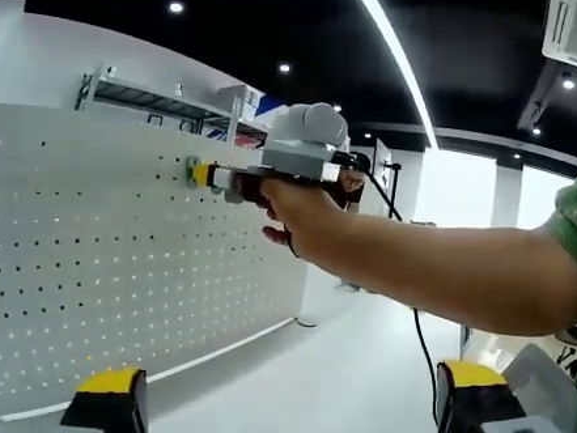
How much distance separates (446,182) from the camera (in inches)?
198.87

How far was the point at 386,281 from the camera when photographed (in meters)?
0.21

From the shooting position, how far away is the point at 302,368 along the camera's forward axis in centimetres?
45.6

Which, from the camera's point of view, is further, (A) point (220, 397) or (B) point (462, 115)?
(B) point (462, 115)

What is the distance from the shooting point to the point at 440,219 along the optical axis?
5015mm

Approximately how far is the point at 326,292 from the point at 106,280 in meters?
0.76

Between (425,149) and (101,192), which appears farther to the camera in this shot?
(425,149)

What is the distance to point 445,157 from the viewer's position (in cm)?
511.4

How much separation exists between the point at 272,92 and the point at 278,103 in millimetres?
228

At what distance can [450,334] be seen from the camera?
651 mm

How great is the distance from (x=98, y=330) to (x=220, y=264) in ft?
0.73

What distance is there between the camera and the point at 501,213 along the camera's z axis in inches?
173.35

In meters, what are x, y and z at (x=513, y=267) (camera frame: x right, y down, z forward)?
(0.173, 0.034, 0.157)

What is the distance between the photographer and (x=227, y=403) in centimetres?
32.9

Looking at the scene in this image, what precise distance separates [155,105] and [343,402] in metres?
2.84

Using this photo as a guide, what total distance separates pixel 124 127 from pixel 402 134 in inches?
240.73

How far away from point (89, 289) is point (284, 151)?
0.27 m

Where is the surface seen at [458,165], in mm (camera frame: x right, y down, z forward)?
(3560, -1147, 4963)

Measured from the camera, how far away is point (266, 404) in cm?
34.0

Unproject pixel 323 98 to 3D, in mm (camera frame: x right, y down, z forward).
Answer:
(632, -2139, 4660)

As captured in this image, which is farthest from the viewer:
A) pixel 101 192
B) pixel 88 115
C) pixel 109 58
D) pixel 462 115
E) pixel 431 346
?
pixel 462 115

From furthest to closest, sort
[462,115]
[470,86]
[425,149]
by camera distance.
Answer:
[425,149], [462,115], [470,86]
